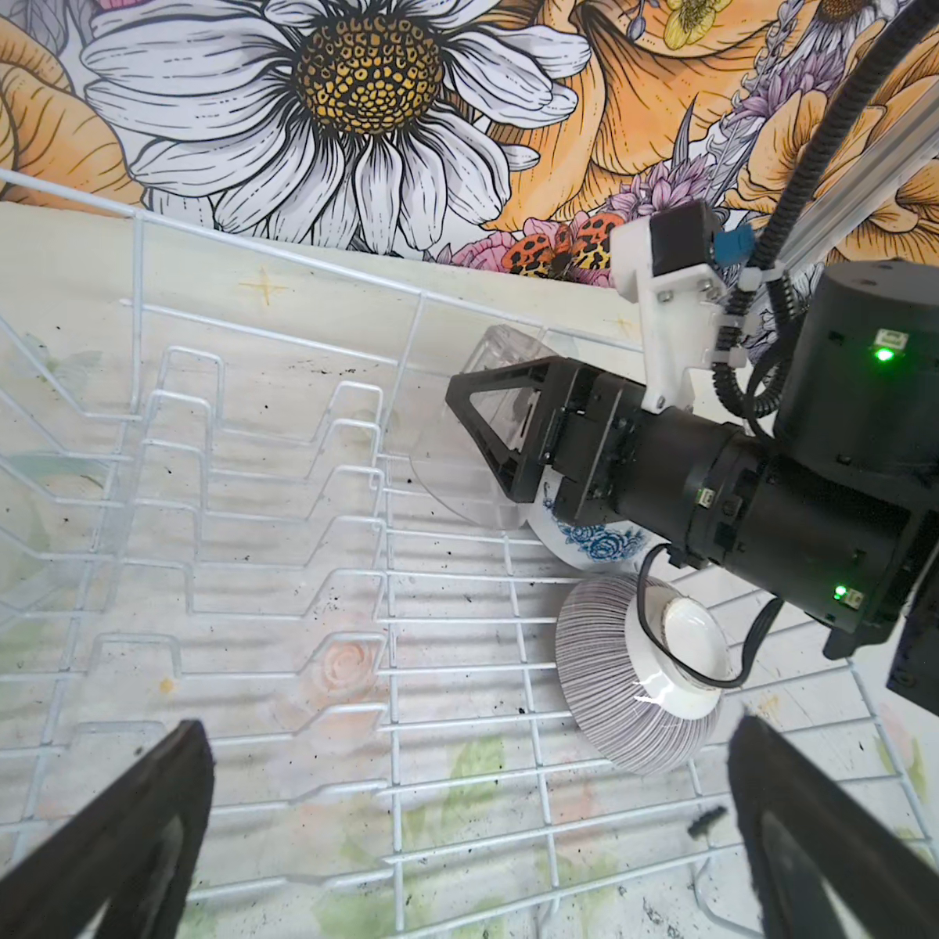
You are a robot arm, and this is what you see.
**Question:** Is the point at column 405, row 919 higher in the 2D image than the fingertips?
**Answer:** no

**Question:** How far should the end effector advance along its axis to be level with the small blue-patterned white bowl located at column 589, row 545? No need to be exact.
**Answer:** roughly 22 centimeters

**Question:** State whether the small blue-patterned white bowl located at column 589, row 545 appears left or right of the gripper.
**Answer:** right

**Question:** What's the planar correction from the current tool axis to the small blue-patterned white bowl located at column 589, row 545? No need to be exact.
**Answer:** right 8 centimeters and down 12 centimeters

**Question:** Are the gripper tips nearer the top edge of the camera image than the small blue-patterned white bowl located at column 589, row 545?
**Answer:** no

